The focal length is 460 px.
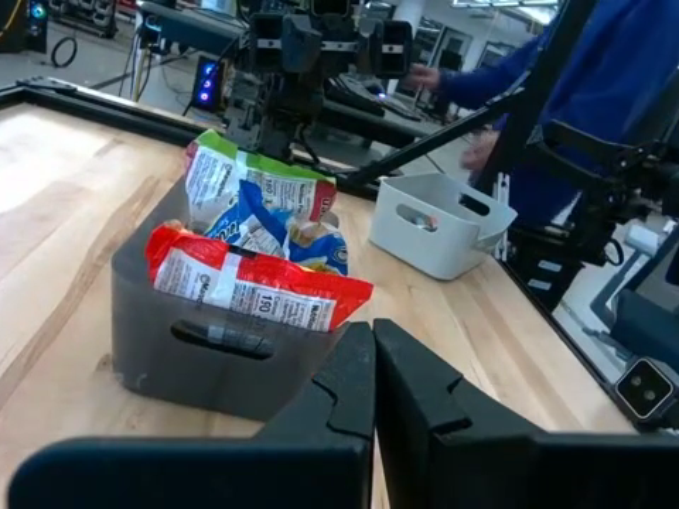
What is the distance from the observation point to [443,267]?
0.558 meters

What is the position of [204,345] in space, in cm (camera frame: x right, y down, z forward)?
(-7.3, 4.9, 24.6)

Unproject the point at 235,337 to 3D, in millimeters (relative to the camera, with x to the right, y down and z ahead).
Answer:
(-56, 44, 243)

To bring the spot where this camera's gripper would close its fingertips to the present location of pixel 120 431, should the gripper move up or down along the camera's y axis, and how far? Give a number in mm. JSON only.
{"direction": "down", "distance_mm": 76}

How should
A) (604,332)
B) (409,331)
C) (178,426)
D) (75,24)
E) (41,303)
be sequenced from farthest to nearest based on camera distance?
(75,24), (604,332), (409,331), (41,303), (178,426)

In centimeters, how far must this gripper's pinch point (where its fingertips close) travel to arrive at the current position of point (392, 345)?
2.1

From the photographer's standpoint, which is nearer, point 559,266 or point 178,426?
point 178,426

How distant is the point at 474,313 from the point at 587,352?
13.7 cm

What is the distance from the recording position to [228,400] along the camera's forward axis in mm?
269

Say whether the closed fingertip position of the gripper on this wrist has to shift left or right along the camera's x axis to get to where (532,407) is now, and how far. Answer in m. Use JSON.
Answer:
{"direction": "right", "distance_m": 0.157}

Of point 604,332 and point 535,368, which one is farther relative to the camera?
point 604,332

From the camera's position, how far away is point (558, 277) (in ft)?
2.821

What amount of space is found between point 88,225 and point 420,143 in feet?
1.677

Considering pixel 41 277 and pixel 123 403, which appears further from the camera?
pixel 41 277

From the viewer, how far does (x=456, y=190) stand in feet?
2.352

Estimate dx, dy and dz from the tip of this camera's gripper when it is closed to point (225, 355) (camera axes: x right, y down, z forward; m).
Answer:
(-0.070, 0.035, 0.140)

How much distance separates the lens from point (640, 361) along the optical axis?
0.431m

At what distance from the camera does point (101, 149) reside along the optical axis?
1.915 feet

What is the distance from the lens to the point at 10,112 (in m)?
0.593

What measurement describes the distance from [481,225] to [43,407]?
2.000 feet

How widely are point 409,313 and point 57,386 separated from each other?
1.043 ft

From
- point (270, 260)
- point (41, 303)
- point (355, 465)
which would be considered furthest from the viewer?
point (41, 303)

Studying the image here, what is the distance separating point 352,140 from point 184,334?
3.456 feet

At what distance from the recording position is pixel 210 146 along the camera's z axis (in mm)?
329

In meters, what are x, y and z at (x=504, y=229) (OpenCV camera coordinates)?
(0.235, -0.035, 0.663)

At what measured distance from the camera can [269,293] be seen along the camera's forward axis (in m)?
0.230

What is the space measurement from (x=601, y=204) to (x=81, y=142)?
83.3 cm
